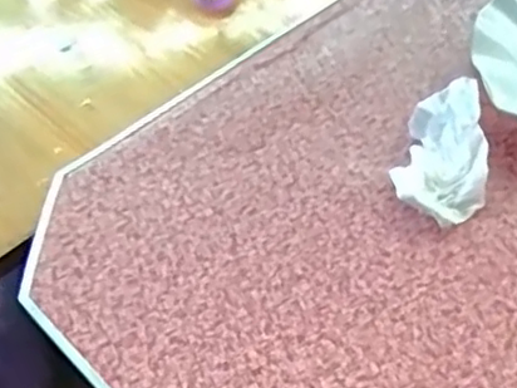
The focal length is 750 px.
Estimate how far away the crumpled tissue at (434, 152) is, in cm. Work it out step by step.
Endpoints: (451, 81), (450, 226)
Actual size ≈ 9.3 cm
Apparent size = √((451 - 450)² + (226 - 81)²) = 145 px
Distance = focal length × actual size / apparent size = 750 × 9.3 / 145 = 48.1 cm
